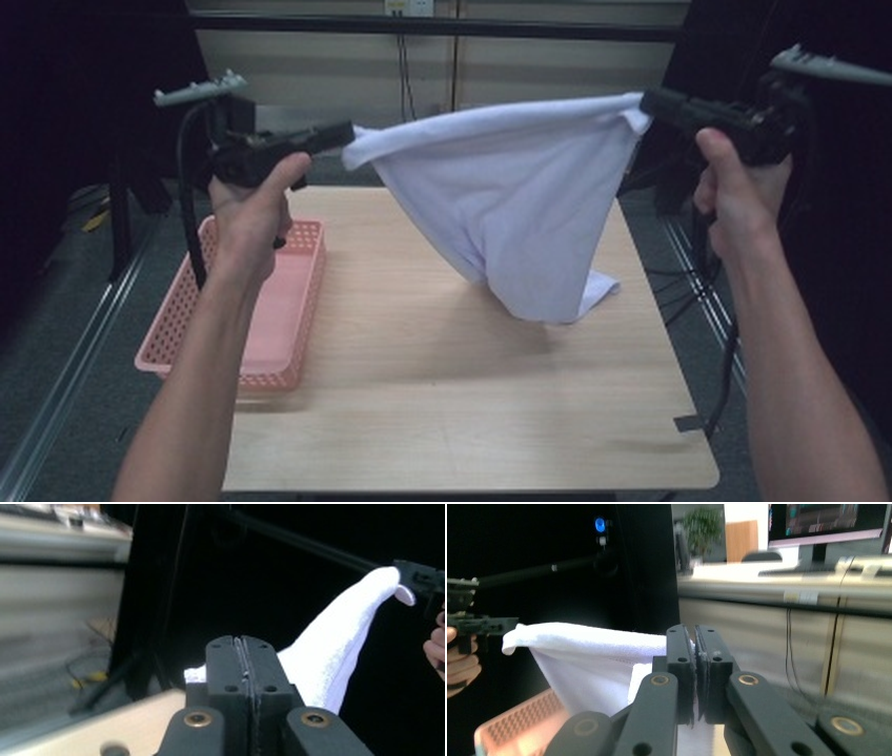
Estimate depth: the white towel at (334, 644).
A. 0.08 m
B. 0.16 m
B
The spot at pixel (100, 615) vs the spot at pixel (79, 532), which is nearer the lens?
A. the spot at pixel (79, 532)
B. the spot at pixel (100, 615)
A
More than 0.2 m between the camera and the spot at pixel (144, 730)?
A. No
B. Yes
B
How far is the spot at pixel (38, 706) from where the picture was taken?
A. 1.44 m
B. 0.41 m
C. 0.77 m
A
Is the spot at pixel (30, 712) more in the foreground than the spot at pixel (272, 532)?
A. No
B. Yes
A
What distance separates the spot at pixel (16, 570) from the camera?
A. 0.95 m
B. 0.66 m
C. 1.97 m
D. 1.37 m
D
